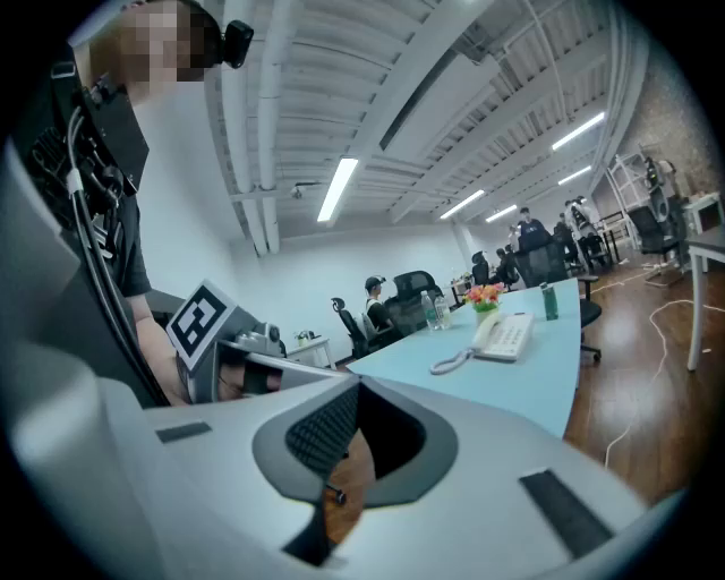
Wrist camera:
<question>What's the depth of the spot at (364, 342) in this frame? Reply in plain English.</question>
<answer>From the lens, the spot at (364, 342) is about 203.1cm away.</answer>
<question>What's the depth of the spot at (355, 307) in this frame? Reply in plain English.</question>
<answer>From the lens, the spot at (355, 307) is about 327.2cm away.</answer>
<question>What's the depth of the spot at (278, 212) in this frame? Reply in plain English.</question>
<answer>From the lens, the spot at (278, 212) is about 272.5cm away.</answer>
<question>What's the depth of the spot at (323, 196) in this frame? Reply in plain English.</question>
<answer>From the lens, the spot at (323, 196) is about 198.7cm away.</answer>
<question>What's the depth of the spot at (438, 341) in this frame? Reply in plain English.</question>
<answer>From the lens, the spot at (438, 341) is about 72.9cm away.</answer>
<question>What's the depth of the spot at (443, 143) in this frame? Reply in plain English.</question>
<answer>From the lens, the spot at (443, 143) is about 209.8cm away.</answer>
